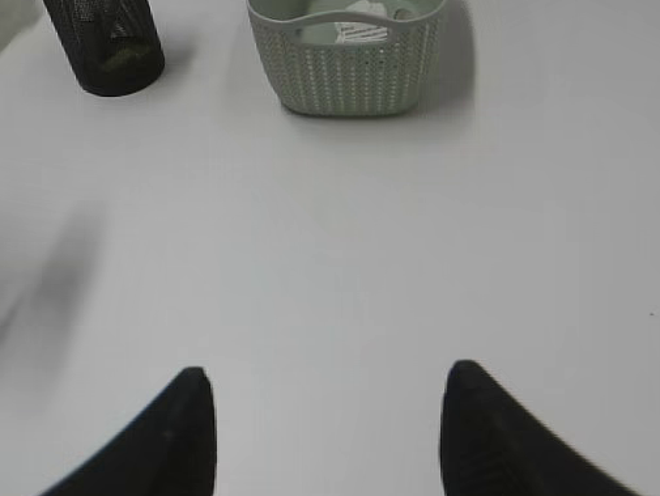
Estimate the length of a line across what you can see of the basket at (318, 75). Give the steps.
Real span ~ 13.2 cm
Edge pixels: (260, 53), (437, 53)
Apparent span = 437 - 260 = 177 px
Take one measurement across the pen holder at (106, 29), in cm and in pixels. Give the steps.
Real span ~ 7.4 cm
Edge pixels: (65, 49), (151, 20)
Apparent span = sqrt((151 - 65)**2 + (49 - 20)**2) = 91 px
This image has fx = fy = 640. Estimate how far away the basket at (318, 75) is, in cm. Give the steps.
Depth = focal length * real span / apparent span = 640 * 13.2 / 177 = 47.7 cm
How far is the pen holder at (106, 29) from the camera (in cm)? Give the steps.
Depth = focal length * real span / apparent span = 640 * 7.4 / 91 = 52.0 cm
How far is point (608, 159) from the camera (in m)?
0.479
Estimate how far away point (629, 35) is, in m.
0.566
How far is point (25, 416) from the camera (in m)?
0.376
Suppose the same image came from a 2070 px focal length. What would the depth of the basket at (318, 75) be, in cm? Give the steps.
Depth = focal length * real span / apparent span = 2070 * 13.2 / 177 = 154.4 cm
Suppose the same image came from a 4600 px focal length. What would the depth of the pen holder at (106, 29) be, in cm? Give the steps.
Depth = focal length * real span / apparent span = 4600 * 7.4 / 91 = 374.1 cm
